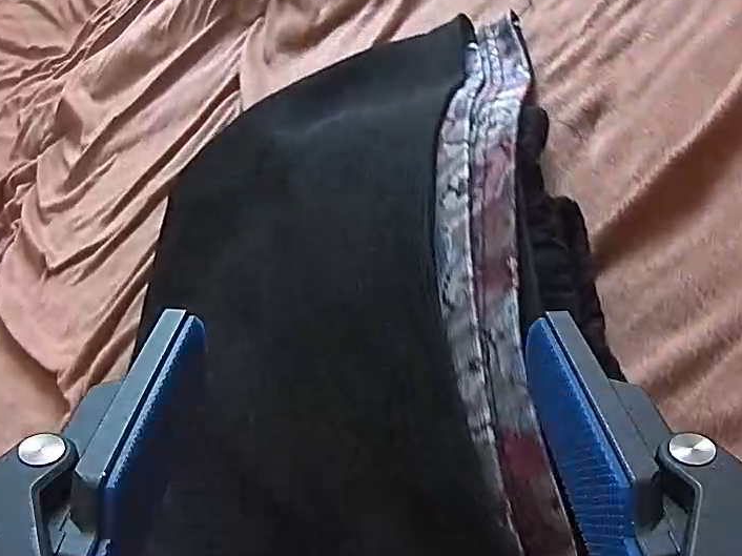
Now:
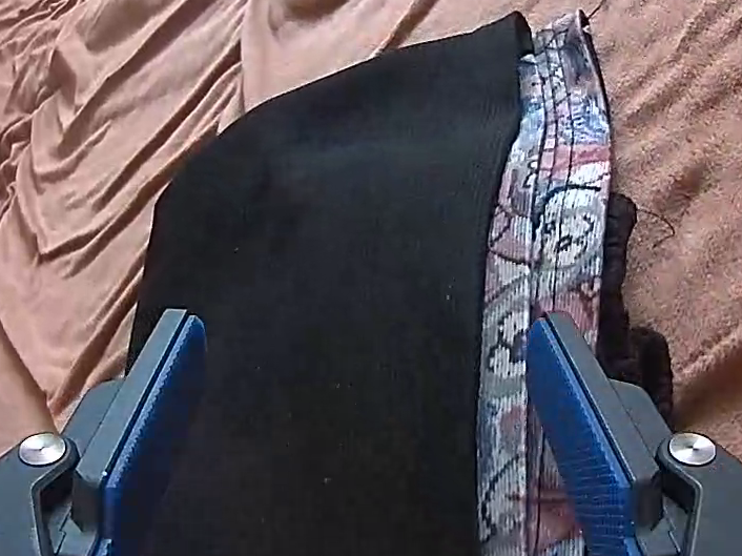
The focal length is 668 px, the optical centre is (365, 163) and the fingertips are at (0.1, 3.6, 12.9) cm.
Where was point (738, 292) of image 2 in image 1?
[631, 171]
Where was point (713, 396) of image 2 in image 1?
[620, 247]
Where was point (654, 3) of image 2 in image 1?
[567, 0]
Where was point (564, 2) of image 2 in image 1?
[501, 9]
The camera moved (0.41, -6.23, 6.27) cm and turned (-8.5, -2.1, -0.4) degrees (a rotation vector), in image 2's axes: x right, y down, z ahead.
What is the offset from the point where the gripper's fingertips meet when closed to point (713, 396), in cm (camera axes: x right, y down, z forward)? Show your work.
Same point in image 1: (620, 247)
Lens distortion: too large to triangulate
Depth ≈ 14.5 cm
Right of the camera ≈ 8.8 cm
Down from the camera ≈ 5.9 cm
From the fingertips = (right, down, depth) − fingertips = (8.8, 5.9, 14.5) − (0.1, 3.6, 12.9) = (8.7, 2.3, 1.6) cm
Between the fingers? no
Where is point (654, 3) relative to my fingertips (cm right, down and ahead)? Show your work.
Same point in image 1: (567, 0)
Lens distortion: noticeable, but triangulation still works here
With the camera's turn undone = (567, 0) rotated by (8.5, 2.1, 0.4) degrees = (606, -111)
Parallax in y = -111 − 3 = -114 px
Pixels from centre = -111 − 163 = -274 px
Depth = (focal length × move down − pixels from centre × move ahead) ÷ parallax = (668 × (-6.23) − (-274) × 6.27) ÷ (-114) = (-4161.64 − (-1717.98)) ÷ (-114) = -2443.66 ÷ (-114) = 21.4 cm
Right of the camera ≈ 10.2 cm
Down from the camera ≈ -5.6 cm
From the fingertips = (right, down, depth) − fingertips = (10.2, -5.6, 21.4) − (0.1, 3.6, 12.9) = (10.1, -9.2, 8.5) cm
Between the fingers? no
